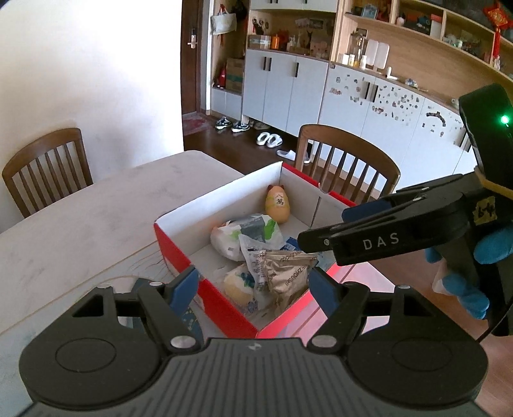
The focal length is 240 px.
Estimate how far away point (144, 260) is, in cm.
39.8
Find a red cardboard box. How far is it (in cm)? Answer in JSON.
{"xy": [180, 253], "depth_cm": 28.8}
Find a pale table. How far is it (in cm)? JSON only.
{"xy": [80, 218], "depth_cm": 45.2}
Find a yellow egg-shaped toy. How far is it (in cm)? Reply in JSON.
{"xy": [277, 205], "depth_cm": 45.6}
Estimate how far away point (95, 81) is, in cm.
83.1
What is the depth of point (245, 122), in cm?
269.9
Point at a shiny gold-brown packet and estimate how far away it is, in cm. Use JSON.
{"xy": [289, 273], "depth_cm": 33.4}
